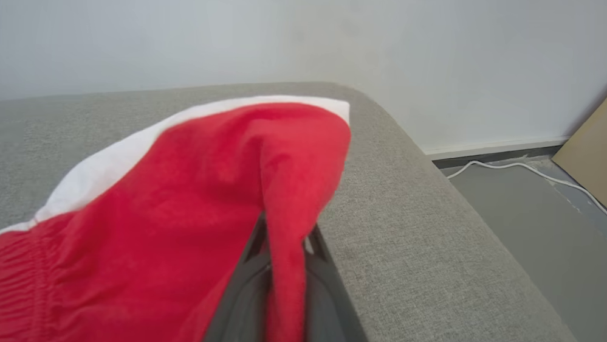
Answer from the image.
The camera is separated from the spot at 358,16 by 47.5 centimetres.
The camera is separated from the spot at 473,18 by 54.1 centimetres.
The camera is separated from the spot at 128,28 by 39.0 centimetres.
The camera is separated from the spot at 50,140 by 19.1 centimetres.
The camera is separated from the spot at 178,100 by 26.7 centimetres.
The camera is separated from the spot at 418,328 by 15.4 centimetres.
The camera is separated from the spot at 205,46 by 43.3 centimetres.
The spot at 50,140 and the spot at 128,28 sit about 26.1 centimetres from each other.
